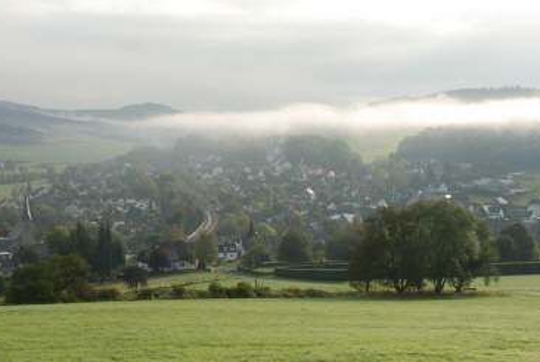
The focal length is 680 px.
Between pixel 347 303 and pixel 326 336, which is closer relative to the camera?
pixel 326 336

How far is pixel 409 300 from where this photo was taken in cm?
5219

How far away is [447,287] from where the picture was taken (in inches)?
2740

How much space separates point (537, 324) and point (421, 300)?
2090 cm

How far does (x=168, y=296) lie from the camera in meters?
53.6

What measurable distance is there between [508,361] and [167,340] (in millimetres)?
11227

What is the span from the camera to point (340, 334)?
26377 millimetres

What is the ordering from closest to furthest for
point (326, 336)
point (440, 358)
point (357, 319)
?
point (440, 358)
point (326, 336)
point (357, 319)

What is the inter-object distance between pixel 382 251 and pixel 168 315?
28.8 meters

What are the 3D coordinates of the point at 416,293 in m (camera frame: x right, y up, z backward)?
(12.53, -9.65, -59.73)

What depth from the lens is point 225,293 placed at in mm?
54281

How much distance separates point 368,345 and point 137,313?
1629 centimetres

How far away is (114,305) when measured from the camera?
43921 mm

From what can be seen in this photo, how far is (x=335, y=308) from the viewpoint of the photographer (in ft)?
136

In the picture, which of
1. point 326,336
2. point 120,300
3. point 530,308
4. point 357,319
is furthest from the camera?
point 120,300

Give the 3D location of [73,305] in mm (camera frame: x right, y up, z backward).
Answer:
(-13046, -8229, -44267)

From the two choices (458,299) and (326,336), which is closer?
(326,336)

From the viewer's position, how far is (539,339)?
2557 centimetres

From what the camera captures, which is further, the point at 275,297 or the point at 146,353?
the point at 275,297

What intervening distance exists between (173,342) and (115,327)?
18.7 feet

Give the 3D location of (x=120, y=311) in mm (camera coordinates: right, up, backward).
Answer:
(-8460, -7343, -37929)

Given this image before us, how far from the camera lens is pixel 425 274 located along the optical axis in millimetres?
58679

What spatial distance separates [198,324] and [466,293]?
35.3 m
